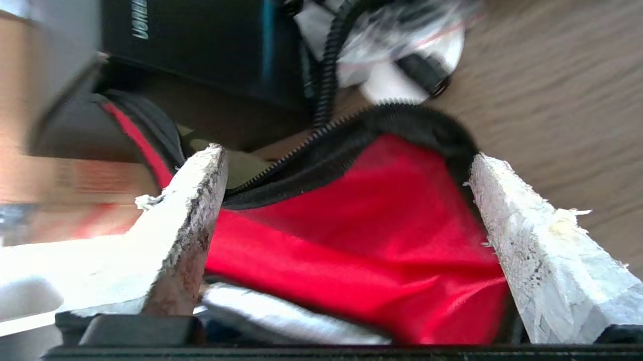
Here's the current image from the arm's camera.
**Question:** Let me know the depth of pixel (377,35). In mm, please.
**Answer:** 351 millimeters

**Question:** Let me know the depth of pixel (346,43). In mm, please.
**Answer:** 363 millimeters

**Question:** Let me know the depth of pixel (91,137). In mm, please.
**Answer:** 354 millimeters

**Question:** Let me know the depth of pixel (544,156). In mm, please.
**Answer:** 272 millimeters

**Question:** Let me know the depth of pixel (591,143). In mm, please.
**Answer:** 252 millimeters

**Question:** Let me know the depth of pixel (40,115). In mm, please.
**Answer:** 326 millimeters

